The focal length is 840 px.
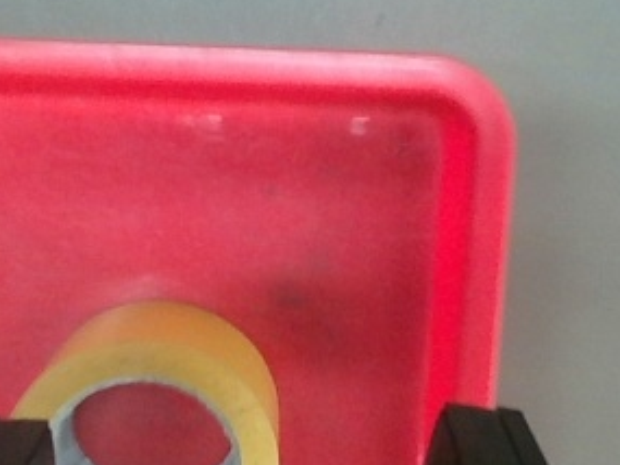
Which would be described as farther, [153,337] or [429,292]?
[429,292]

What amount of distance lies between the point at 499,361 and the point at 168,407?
15.2 centimetres

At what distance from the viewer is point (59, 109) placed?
13.96 inches

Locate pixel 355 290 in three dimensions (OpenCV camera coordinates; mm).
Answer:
(20, 25, 379)

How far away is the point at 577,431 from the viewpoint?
40.0 centimetres

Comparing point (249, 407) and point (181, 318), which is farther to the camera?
point (181, 318)

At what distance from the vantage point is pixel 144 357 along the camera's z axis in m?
0.335

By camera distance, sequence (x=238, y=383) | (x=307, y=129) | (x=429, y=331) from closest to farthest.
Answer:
(x=238, y=383) → (x=307, y=129) → (x=429, y=331)

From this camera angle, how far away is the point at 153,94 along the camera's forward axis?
350mm

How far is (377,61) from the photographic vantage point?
13.10 inches

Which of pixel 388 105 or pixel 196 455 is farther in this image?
pixel 196 455

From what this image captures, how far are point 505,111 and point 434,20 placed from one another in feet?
0.172

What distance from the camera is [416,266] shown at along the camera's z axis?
37.6 cm

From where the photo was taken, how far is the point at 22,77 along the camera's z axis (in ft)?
1.099

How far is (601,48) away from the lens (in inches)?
14.07

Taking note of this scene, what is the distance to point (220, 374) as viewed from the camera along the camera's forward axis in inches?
13.24

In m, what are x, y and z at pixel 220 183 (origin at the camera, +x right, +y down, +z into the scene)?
(-0.039, -0.022, 0.365)

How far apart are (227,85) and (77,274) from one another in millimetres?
110

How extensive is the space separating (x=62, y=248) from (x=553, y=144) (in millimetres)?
220

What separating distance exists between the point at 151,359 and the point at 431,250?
12.9 cm

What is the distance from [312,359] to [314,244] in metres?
0.054

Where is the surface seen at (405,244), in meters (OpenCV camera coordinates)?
(0.042, 0.005, 0.374)

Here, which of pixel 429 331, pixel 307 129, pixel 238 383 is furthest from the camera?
pixel 429 331
